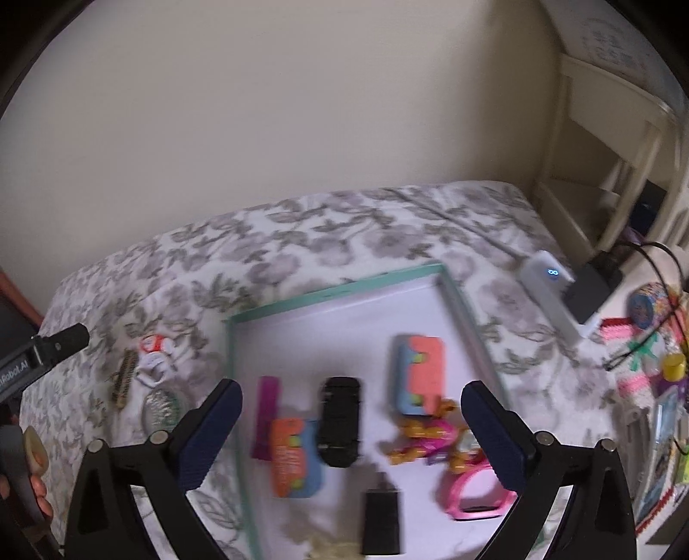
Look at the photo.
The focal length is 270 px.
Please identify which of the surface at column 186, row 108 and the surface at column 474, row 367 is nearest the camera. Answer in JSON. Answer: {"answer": "surface at column 474, row 367"}
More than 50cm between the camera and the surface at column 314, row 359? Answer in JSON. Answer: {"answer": false}
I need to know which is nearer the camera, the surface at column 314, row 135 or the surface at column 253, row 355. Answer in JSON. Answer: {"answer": "surface at column 253, row 355"}
